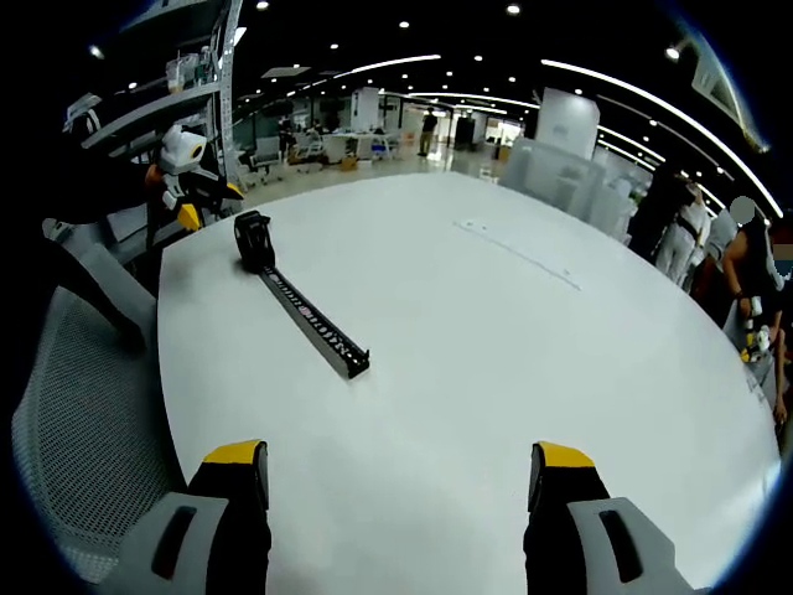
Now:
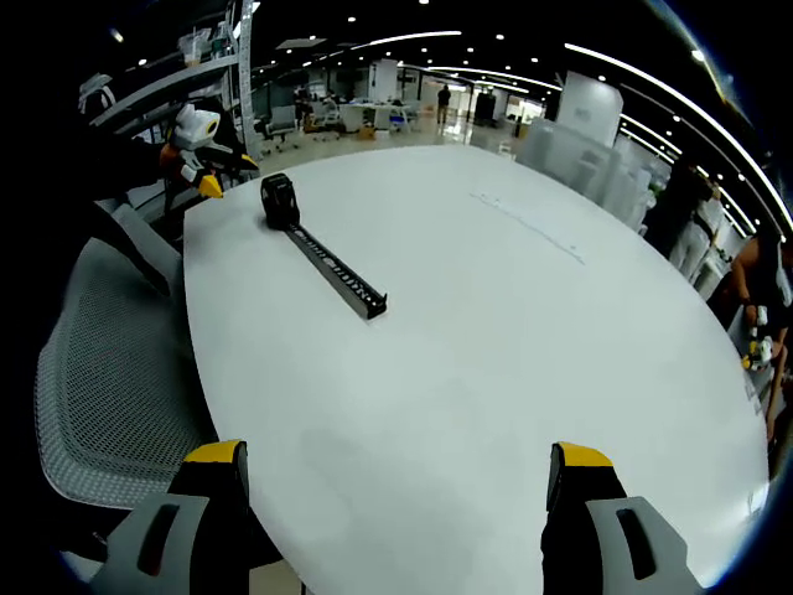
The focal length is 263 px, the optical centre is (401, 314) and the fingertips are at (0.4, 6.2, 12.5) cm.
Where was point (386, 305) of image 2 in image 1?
[369, 361]
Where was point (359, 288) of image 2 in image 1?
[339, 342]
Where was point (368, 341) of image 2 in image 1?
[350, 401]
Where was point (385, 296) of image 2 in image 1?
[368, 353]
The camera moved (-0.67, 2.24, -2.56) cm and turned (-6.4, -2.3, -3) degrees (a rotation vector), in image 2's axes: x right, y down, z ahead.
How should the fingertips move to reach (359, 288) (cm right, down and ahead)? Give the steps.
Match in image 1: (339, 342)
Lens distortion: small
Corrected for the turn = (339, 342) rotated by (6.4, 2.3, 3) degrees = (350, 309)
Disparity in y = 309 - 288 = 21 px
Pixels from centre = 309 - 314 = -5 px
Depth = (focal length · move down - pixels from centre · move ahead) / disparity = (263 · 2.24 - (-5) · (-2.56)) / 21 = (589.12 - 12.8) / 21 = 576.32 / 21 = 27.4 cm
Right of the camera = (x - centre x) · depth / focal length = (359 - 401) · 27.4 / 263 = -4.4 cm
Down from the camera = (y - centre y) · depth / focal length = (288 - 314) · 27.4 / 263 = -2.7 cm
From the fingertips = (right, down, depth) - fingertips = (-4.4, -2.7, 27.4) - (0.4, 6.2, 12.5) = (-4.8, -8.9, 14.9) cm
Between the fingers? no
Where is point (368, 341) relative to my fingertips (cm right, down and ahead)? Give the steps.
Match in image 1: (350, 401)
Lens distortion: too large to triangulate
Depth ≈ 24.7 cm
Right of the camera = (x - centre x) · depth / focal length = (368 - 401) · 24.7 / 263 = -3.1 cm
Down from the camera = (y - centre y) · depth / focal length = (341 - 314) · 24.7 / 263 = 2.5 cm
From the fingertips = (right, down, depth) - fingertips = (-3.1, 2.5, 24.7) - (0.4, 6.2, 12.5) = (-3.5, -3.7, 12.2) cm
Between the fingers? no
